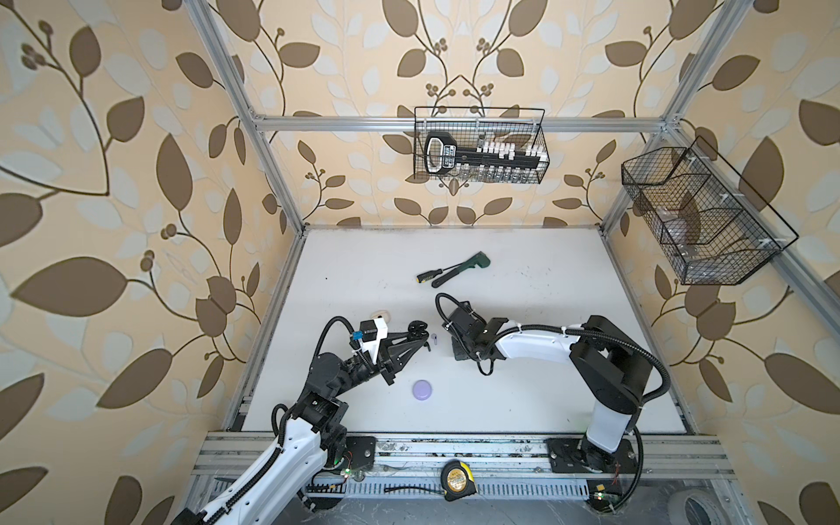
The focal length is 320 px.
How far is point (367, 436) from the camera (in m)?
0.785
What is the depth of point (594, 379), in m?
0.469
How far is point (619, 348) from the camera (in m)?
0.496
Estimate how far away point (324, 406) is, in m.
0.609
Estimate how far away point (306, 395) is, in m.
0.630
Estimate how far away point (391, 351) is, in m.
0.643
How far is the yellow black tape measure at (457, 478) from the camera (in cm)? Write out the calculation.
Physical size ≈ 7.1 cm
Edges: (441, 482), (473, 475)
Size in the image = √((473 - 441)² + (482 - 475)²) = 33 px
Distance = focal length × physical size / size in the image = 320 × 7.1 / 33 = 68.8 cm
